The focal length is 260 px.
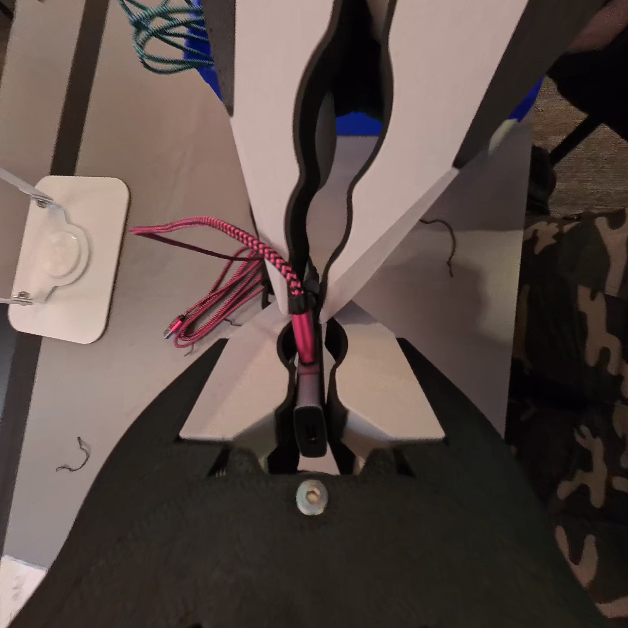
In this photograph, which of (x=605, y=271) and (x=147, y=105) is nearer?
(x=605, y=271)

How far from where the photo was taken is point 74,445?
1.123ft

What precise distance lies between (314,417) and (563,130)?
1.330m

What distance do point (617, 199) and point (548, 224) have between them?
88.5 centimetres

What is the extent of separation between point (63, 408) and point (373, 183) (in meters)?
0.476

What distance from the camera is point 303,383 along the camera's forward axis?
0.078 metres

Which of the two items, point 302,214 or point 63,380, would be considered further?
point 63,380

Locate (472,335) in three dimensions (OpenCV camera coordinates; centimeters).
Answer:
(15.6, 2.1, 25.8)

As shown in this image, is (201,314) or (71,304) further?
(71,304)

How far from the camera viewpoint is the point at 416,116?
0.062 metres

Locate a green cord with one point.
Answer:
(163, 44)

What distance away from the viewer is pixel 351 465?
26.9 cm

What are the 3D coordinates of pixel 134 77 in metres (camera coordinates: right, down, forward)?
(-0.252, -0.332, 0.370)

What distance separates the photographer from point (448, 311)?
0.265m

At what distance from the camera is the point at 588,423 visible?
0.285m

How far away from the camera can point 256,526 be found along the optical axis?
0.045 metres

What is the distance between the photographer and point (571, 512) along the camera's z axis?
0.851 ft

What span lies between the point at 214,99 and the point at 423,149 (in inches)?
15.59
